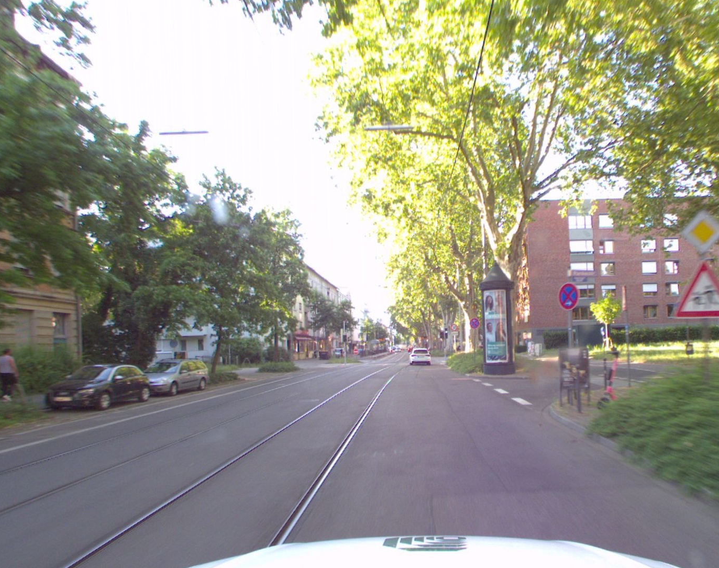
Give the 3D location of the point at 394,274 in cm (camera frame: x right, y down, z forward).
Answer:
(317, -69, 4270)

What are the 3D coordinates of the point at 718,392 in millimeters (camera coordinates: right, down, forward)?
(4073, 1190, 5214)

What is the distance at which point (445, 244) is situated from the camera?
44.0 m

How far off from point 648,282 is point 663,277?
226 centimetres

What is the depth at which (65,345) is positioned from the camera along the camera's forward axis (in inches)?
1040

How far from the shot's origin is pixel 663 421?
5.48 meters

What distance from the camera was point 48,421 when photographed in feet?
47.4

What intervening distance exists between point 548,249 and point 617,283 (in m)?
10.5

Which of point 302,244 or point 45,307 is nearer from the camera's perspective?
point 45,307

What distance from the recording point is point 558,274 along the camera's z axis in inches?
2644

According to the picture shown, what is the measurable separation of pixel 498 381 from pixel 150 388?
529 inches

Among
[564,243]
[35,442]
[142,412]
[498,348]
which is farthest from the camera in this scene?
[564,243]

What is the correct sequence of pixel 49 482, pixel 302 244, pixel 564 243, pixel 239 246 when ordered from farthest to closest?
pixel 564 243 → pixel 302 244 → pixel 239 246 → pixel 49 482

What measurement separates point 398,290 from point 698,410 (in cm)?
3910

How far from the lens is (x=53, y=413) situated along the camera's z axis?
1622cm

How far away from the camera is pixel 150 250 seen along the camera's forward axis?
30.2 m

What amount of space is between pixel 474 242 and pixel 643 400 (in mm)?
43513

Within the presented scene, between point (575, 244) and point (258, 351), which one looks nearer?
point (258, 351)

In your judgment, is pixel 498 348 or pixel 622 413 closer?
pixel 622 413

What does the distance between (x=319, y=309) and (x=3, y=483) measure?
70.2 meters

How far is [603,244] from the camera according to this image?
222ft

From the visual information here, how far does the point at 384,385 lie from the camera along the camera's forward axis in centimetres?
2039

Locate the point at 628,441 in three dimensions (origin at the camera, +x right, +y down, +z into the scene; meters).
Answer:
(3.55, 2.02, 6.12)
